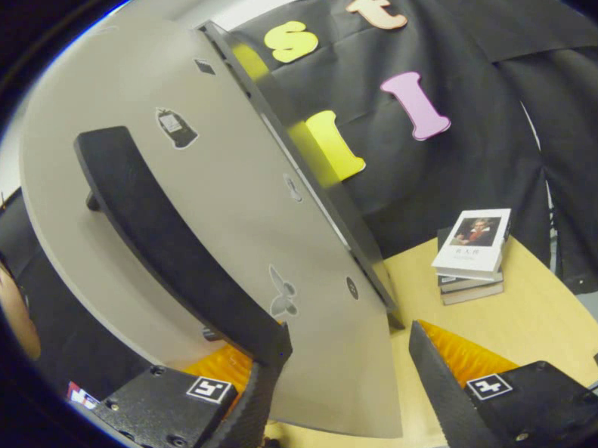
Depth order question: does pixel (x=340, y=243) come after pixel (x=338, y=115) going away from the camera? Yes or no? No
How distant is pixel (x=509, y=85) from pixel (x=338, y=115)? I'd say 635 mm.
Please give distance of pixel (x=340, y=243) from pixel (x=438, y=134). Just about 563 mm.
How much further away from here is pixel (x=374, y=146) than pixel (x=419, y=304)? Pixel (x=374, y=146) is farther by 275 mm.
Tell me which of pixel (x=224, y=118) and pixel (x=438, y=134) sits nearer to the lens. That would be pixel (x=224, y=118).
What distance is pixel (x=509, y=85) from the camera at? I'd say 437 mm.
